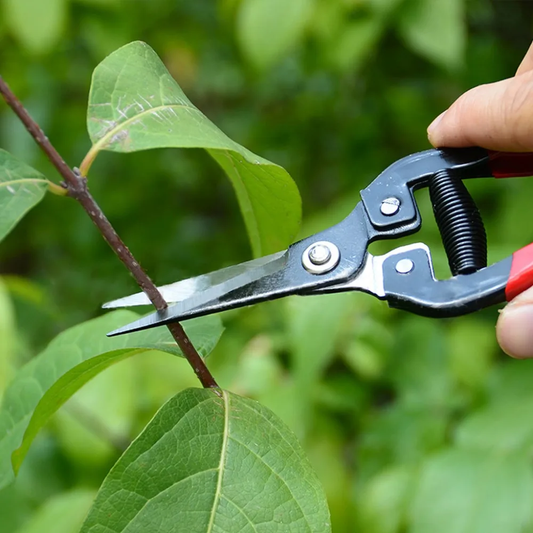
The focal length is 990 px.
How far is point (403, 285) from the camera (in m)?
0.295
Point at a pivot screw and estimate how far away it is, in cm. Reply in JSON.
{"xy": [320, 257], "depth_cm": 30.4}
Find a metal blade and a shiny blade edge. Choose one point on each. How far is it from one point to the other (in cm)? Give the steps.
Metal blade: pixel (272, 275), depth: about 30.3 cm
Shiny blade edge: pixel (194, 283), depth: about 31.4 cm
Gap in the image plane: about 2.5 cm
Depth gap = 31.4 - 30.3 = 1.1 cm
Straight-line distance = sqrt(gap in the image plane^2 + depth gap^2) = sqrt(2.5^2 + 1.1^2) = 2.7 cm
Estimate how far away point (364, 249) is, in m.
0.309
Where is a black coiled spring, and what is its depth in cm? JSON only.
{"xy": [458, 224], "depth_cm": 29.7}
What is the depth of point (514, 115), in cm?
29.9
